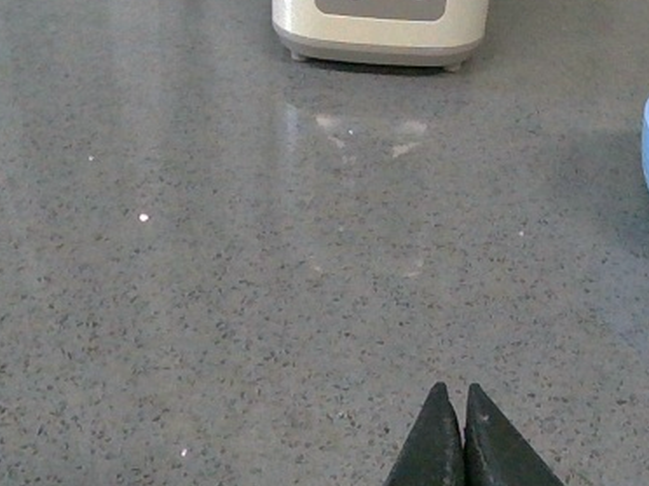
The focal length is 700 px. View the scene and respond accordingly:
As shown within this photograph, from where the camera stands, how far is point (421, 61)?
0.477 metres

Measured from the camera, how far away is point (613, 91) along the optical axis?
51.6cm

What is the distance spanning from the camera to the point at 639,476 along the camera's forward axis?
22.7 centimetres

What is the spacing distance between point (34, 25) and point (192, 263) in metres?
0.343

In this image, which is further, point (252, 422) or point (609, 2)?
point (609, 2)

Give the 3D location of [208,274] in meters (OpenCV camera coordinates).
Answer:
(-0.054, 0.015, 0.331)

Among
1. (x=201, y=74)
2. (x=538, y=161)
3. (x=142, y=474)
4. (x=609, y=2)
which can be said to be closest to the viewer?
(x=142, y=474)

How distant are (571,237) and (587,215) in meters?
0.027

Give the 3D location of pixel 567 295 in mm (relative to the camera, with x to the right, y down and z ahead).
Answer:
(113, 24, 315)

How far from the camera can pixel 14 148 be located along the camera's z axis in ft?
1.418

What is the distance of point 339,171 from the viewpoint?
1.370 ft

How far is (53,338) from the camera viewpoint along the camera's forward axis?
293mm

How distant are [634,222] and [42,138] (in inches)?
13.89

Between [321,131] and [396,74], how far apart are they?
0.361 feet

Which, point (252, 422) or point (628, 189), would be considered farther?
point (628, 189)

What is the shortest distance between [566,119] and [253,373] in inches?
12.40

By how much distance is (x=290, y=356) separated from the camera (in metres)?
0.282

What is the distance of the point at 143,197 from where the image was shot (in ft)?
1.281

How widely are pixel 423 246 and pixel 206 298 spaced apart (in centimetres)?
11.1

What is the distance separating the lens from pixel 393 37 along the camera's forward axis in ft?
1.529

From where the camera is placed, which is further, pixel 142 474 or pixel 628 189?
pixel 628 189

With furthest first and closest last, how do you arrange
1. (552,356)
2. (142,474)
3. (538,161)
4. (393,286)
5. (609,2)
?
(609,2), (538,161), (393,286), (552,356), (142,474)

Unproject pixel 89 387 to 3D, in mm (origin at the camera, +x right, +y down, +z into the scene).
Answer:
(-88, 55, 267)
